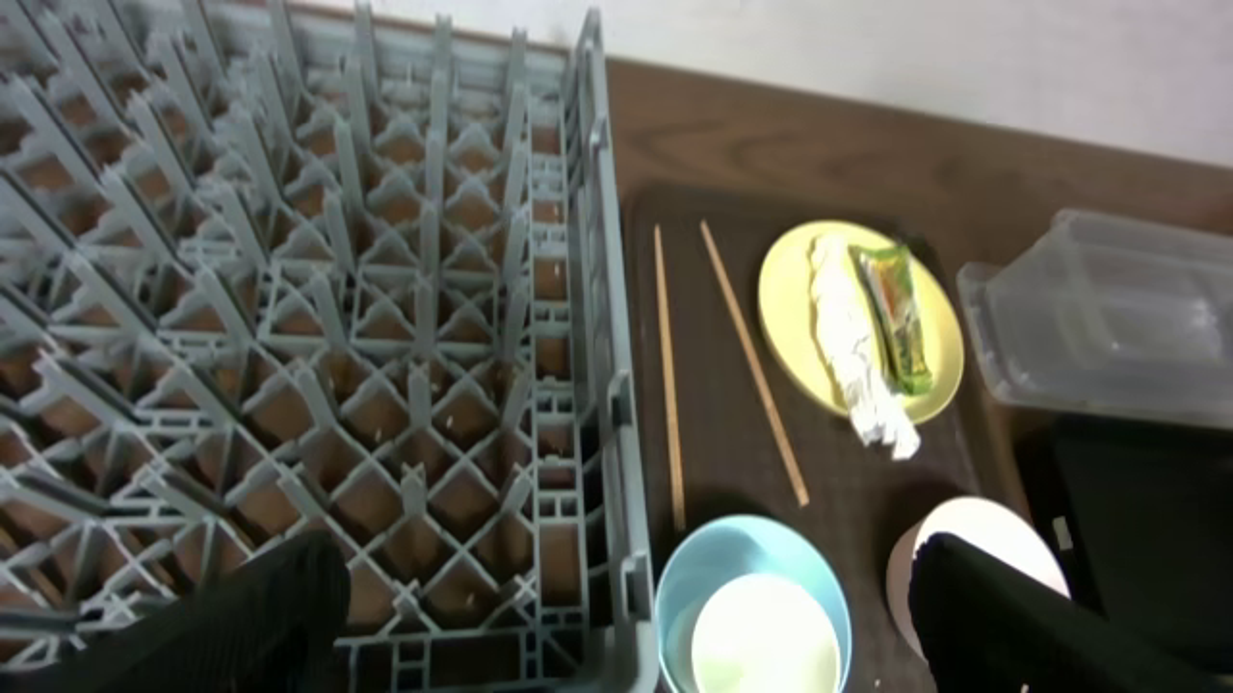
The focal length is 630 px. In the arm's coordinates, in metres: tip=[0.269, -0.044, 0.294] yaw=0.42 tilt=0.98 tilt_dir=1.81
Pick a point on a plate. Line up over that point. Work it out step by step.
Plate: pixel (785, 301)
Going straight down, the gripper lands at: (476, 649)
Offset right in the image ≈ 0.215 m
Offset up in the image ≈ 0.260 m
Image right, in the arm's axes = (cos(yaw), sin(yaw)) = (cos(0.42), sin(0.42)) = (0.913, 0.408)
Image up, in the arm's axes = (-sin(yaw), cos(yaw)) = (-0.408, 0.913)
Move = offset right * image right + offset up * image up = 0.215 * (0.913, 0.408) + 0.260 * (-0.408, 0.913) = (0.090, 0.325) m
New position = tip + move = (0.269, -0.044) + (0.090, 0.325) = (0.359, 0.281) m
Length of the move = sqrt(0.090^2 + 0.325^2) = 0.337 m
Lined up to begin with (within 0.02 m)? 0.337 >= 0.02, so no
